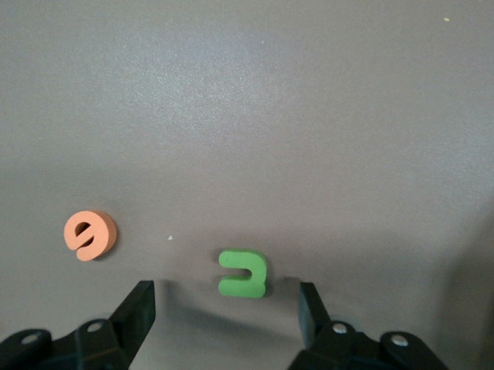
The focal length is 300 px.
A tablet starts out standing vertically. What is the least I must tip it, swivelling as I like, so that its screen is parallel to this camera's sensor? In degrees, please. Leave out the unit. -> 83
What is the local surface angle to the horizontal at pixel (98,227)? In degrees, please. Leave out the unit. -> 1
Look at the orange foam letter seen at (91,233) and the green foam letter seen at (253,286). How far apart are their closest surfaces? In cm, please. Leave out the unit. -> 5.8
